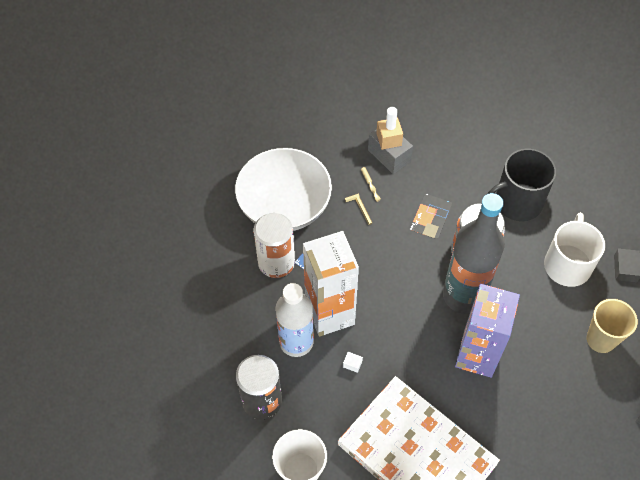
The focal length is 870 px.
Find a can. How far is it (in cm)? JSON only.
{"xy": [274, 245], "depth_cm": 144.4}
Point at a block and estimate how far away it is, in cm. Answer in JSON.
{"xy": [627, 265], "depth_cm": 152.8}
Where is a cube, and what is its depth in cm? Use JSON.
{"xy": [389, 135], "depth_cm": 159.1}
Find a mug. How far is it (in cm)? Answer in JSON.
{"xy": [525, 175], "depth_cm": 162.6}
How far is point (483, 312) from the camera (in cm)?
132.1
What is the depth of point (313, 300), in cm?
141.7
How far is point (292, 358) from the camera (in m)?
1.470
